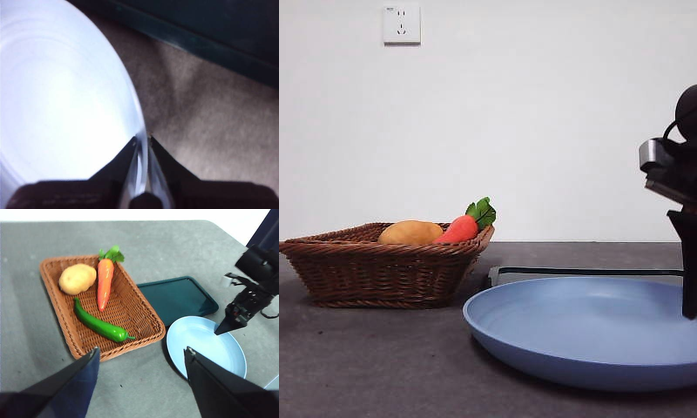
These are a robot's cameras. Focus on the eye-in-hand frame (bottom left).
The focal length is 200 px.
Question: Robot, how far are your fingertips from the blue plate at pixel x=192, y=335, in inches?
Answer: About 15.7 inches.

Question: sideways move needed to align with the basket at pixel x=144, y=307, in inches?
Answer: Close to 0.1 inches right.

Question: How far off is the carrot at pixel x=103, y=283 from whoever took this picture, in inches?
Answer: The camera is 18.8 inches from the carrot at pixel x=103, y=283.

